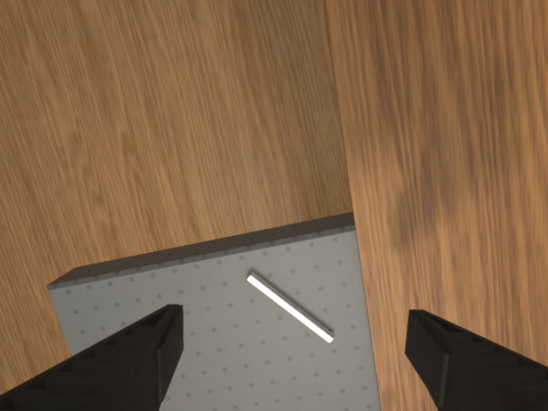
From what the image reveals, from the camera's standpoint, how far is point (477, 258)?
15.3 cm

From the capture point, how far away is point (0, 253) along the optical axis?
115.6 cm

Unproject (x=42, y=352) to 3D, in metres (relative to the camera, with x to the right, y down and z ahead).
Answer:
(-0.753, 0.478, 1.218)

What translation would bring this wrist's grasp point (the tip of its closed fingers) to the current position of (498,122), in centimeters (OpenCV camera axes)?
(7.9, -7.0, 2.4)

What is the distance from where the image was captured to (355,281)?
16.1 cm

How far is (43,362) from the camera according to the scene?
1225mm

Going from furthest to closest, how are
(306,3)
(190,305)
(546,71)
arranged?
(306,3)
(190,305)
(546,71)

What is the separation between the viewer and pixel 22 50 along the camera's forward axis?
40.57 inches

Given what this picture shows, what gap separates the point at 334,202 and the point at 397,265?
91.2 cm

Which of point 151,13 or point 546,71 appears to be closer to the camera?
point 546,71

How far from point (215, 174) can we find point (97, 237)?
413 millimetres

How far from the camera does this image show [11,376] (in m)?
1.24

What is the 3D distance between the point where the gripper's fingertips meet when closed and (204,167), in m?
0.98

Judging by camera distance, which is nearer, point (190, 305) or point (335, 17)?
point (335, 17)

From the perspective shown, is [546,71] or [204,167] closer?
[546,71]

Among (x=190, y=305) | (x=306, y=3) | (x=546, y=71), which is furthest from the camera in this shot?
(x=306, y=3)

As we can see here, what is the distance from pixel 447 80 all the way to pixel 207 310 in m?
0.14

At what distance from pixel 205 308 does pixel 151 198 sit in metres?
0.98

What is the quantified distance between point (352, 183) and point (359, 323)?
63mm

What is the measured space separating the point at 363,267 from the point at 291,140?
0.90m

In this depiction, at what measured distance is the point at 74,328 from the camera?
0.17m

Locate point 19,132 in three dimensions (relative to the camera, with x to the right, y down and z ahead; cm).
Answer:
(-73.1, -21.1, 107.7)

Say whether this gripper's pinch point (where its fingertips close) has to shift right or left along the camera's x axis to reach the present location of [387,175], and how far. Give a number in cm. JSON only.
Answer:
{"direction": "right", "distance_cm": 3.8}

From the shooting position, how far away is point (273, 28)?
0.98m

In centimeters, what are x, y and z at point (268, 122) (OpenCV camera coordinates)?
(-1.6, -22.6, 102.8)

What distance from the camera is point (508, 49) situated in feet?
0.45
